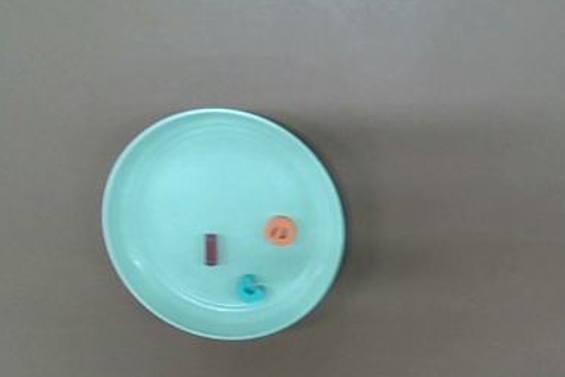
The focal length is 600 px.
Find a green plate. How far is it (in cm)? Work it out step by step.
Position in the image: (209, 172)
Edges: (137, 138), (309, 310)
Apparent size = √((309 - 137)² + (310 - 138)²) = 243 px
Real size ≈ 19.7 cm
Depth = focal length × real size / apparent size = 600 × 19.7 / 243 = 48.6 cm
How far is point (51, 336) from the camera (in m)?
0.554
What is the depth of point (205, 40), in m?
0.458
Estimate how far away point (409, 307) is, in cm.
52.8
